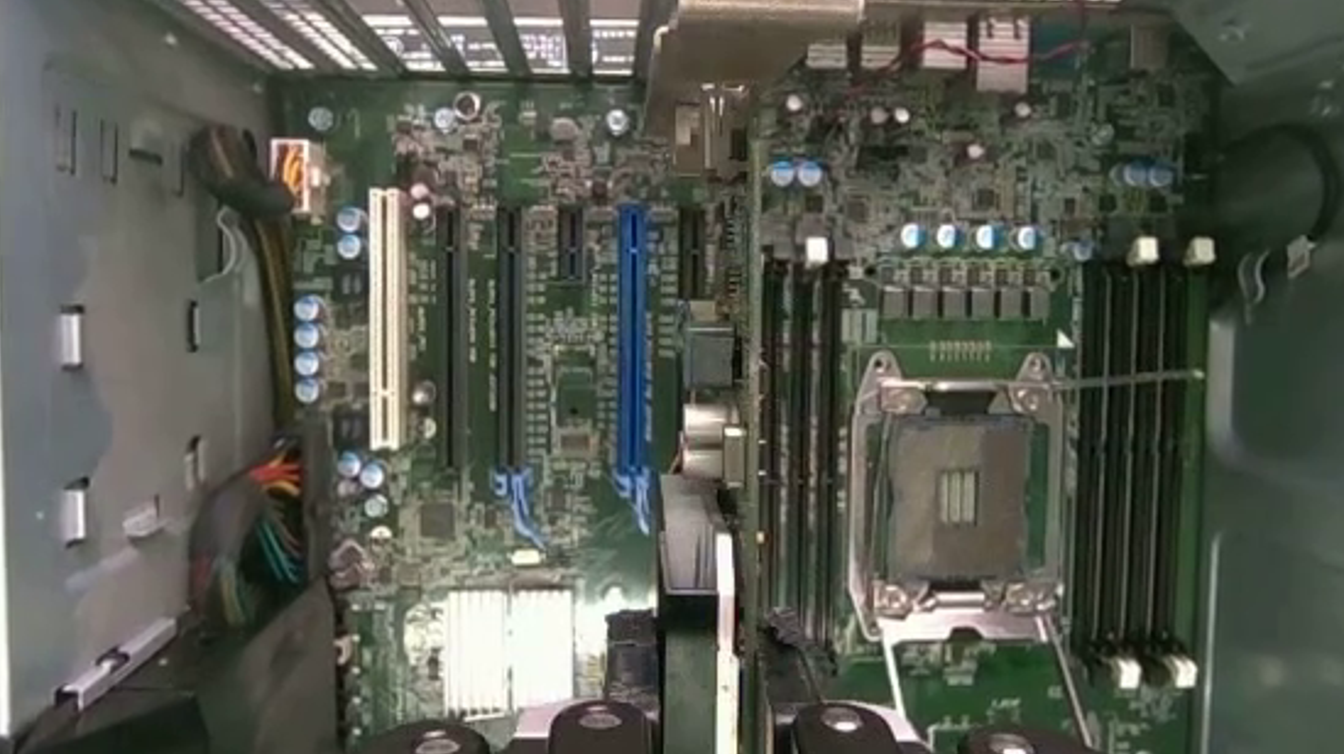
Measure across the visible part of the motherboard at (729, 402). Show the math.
True size ~ 31.5 cm
Endpoints: (302, 402), (1200, 402)
Size in the image = 1200 - 302 = 898 px
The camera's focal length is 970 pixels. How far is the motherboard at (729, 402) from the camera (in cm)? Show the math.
Distance = focal length * true size / size in the image = 970 * 31.5 / 898 = 34.0 cm
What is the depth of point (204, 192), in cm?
27.6
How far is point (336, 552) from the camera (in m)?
0.325
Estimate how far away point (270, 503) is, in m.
0.292
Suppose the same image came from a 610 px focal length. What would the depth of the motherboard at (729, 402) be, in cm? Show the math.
Distance = focal length * true size / size in the image = 610 * 31.5 / 898 = 21.4 cm
